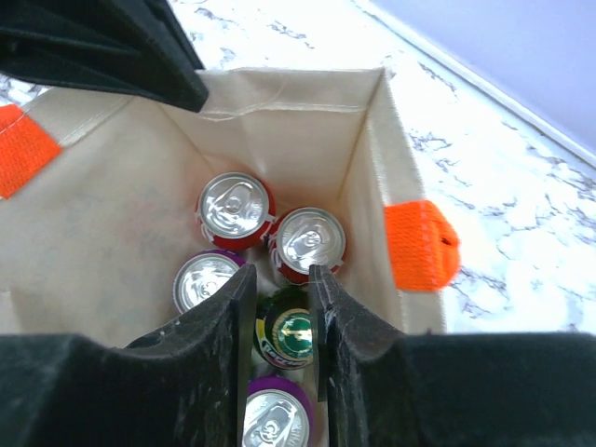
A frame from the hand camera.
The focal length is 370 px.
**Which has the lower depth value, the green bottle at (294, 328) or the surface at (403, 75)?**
green bottle at (294, 328)

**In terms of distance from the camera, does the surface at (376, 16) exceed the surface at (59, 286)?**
Yep.

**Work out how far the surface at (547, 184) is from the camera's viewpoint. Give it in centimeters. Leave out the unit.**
44.3

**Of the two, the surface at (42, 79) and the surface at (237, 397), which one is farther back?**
surface at (42, 79)

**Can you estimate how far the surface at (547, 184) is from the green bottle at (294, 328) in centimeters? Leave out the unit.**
40.3

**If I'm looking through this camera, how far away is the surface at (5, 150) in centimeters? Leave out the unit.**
18.1

